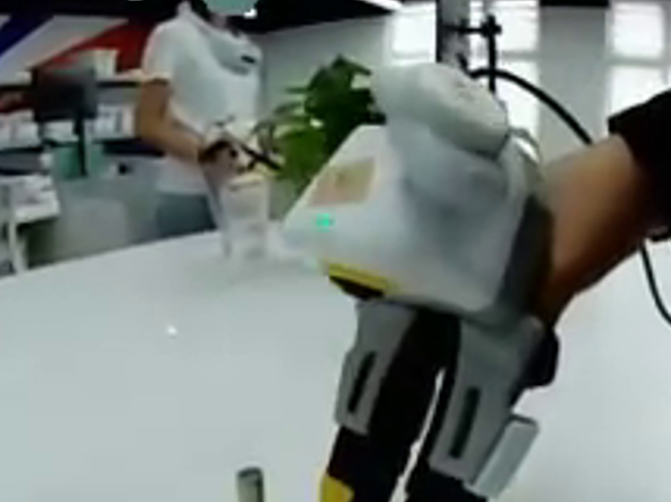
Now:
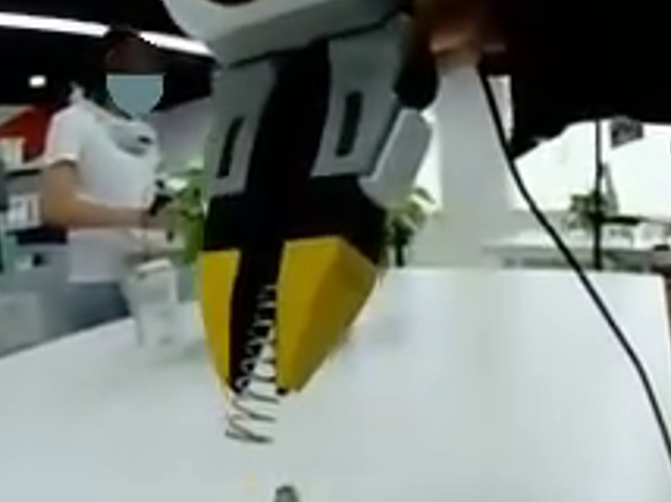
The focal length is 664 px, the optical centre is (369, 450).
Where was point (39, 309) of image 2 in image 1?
[123, 216]
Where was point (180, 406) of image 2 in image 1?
[264, 316]
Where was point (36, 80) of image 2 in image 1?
out of view
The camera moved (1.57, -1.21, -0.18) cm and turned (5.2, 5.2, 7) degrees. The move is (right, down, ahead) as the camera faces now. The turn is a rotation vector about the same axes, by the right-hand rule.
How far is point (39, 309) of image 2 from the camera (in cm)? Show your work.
Match in image 1: (123, 216)
Lens distortion: too large to triangulate
Estimated depth ≈ 289.5 cm
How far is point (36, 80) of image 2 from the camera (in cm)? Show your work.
Match in image 1: out of view, so can't triangulate
Estimated depth ≈ 491.3 cm
